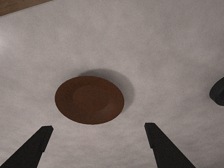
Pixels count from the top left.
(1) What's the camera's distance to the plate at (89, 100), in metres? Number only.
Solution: 0.257
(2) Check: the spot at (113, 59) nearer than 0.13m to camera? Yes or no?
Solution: no
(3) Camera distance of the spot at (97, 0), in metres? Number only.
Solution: 0.151
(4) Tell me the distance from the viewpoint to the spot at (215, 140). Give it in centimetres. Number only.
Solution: 41.0
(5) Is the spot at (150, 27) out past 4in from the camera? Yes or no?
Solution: yes
